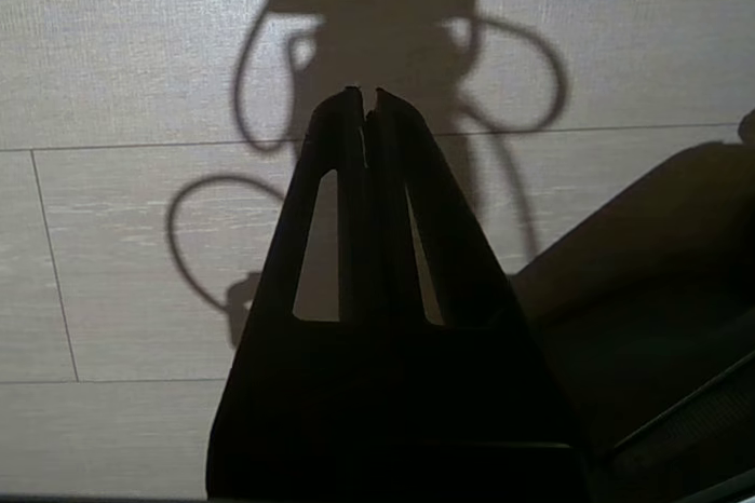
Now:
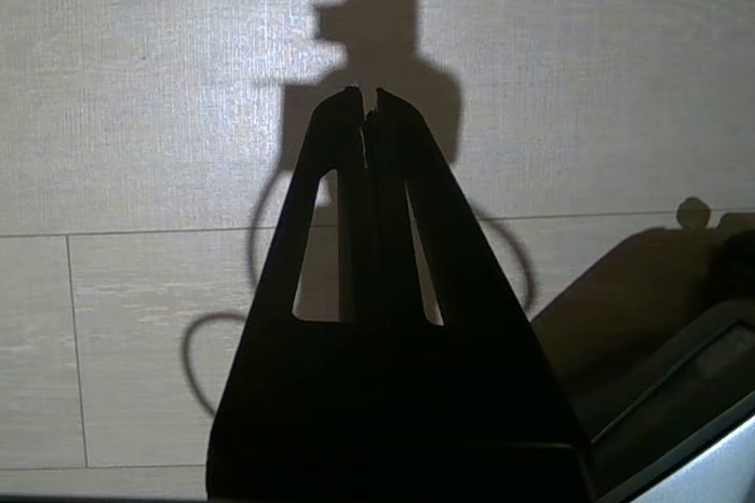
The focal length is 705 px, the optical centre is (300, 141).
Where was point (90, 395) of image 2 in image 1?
[74, 314]
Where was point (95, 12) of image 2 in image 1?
out of view
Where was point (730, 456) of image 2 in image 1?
out of view
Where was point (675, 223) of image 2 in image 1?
[735, 137]
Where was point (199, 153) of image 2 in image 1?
[178, 57]
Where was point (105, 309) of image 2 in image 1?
[82, 229]
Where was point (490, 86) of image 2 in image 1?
out of view
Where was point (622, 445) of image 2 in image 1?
[674, 446]
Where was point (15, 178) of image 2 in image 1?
out of view
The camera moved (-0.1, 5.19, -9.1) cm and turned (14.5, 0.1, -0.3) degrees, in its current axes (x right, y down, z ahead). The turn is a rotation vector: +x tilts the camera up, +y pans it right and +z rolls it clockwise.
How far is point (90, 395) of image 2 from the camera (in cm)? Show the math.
Same point in image 1: (74, 314)
Lens distortion: small
Without the rotation = (74, 314) rotated by (-14.5, -0.1, 0.3) degrees = (48, 519)
Parallax in y = 519 - 395 = 124 px
Pixels from centre = 519 - 141 = 378 px
Depth = (focal length * move down - pixels from centre * move ahead) / parallax = (705 * 5.19 - 378 * (-9.1)) / 124 = (3658.95 - (-3439.8)) / 124 = 7098.75 / 124 = 57.2 cm
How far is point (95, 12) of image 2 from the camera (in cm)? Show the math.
Same point in image 1: out of view, so can't triangulate
Estimated depth ~ 53.6 cm
